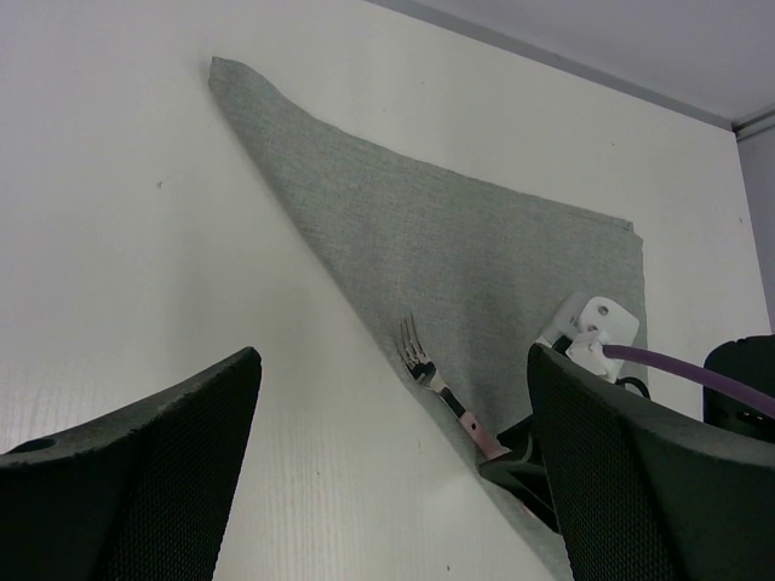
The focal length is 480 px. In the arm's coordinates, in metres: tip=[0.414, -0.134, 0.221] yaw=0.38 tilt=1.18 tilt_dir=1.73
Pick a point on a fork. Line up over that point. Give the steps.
Fork: pixel (420, 368)
Spot straight below the gripper: (255, 385)
Gap right in the image: about 0.131 m
Gap up in the image: about 0.016 m
Image right, in the arm's axes = (cos(yaw), sin(yaw)) = (cos(0.38), sin(0.38)) = (0.929, 0.371)
Image up, in the arm's axes = (-sin(yaw), cos(yaw)) = (-0.371, 0.929)
Move = gap right * image right + gap up * image up = 0.131 * (0.929, 0.371) + 0.016 * (-0.371, 0.929) = (0.116, 0.063) m
Goal = tip + move = (0.414, -0.134) + (0.116, 0.063) = (0.530, -0.071) m
Length of the move = sqrt(0.116^2 + 0.063^2) = 0.132 m
Lined up before moving (within 0.02 m)? 0.132 >= 0.02, so no
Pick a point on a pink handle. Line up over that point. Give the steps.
Pink handle: pixel (488, 444)
Spot straight below the gripper: (255, 385)
Gap right in the image: about 0.193 m
Gap up in the image: about -0.046 m
Image right, in the arm's axes = (cos(yaw), sin(yaw)) = (cos(0.38), sin(0.38)) = (0.929, 0.371)
Image up, in the arm's axes = (-sin(yaw), cos(yaw)) = (-0.371, 0.929)
Move = gap right * image right + gap up * image up = 0.193 * (0.929, 0.371) + (-0.046) * (-0.371, 0.929) = (0.196, 0.029) m
Goal = tip + move = (0.414, -0.134) + (0.196, 0.029) = (0.610, -0.105) m
Length of the move = sqrt(0.196^2 + 0.029^2) = 0.198 m
Lined up before moving (within 0.02 m)? 0.198 >= 0.02, so no
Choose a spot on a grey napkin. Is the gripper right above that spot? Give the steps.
Grey napkin: pixel (480, 257)
Spot straight below the gripper: (255, 385)
Gap right in the image: about 0.195 m
Gap up in the image: about 0.120 m
Image right, in the arm's axes = (cos(yaw), sin(yaw)) = (cos(0.38), sin(0.38)) = (0.929, 0.371)
Image up, in the arm's axes = (-sin(yaw), cos(yaw)) = (-0.371, 0.929)
Move = gap right * image right + gap up * image up = 0.195 * (0.929, 0.371) + 0.120 * (-0.371, 0.929) = (0.137, 0.184) m
Goal = tip + move = (0.414, -0.134) + (0.137, 0.184) = (0.551, 0.050) m
Length of the move = sqrt(0.137^2 + 0.184^2) = 0.229 m
Lined up (within 0.02 m)? 0.229 >= 0.02, so no
